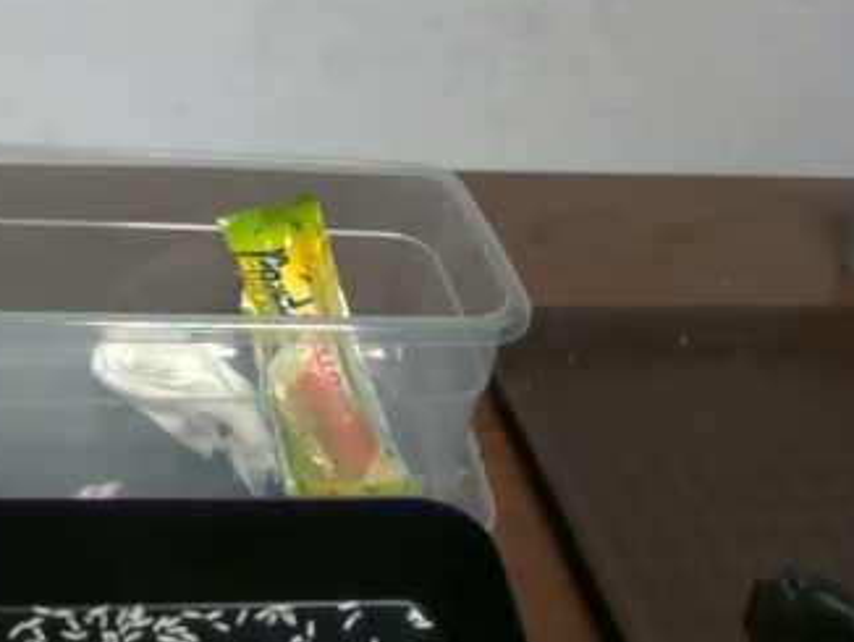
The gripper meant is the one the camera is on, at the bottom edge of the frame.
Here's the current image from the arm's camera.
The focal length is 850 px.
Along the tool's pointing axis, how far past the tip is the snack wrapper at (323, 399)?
Roughly 16.6 centimetres.
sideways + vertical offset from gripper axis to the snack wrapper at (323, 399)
0.6 centimetres left, 7.3 centimetres down.
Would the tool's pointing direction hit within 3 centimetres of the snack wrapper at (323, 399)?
nope
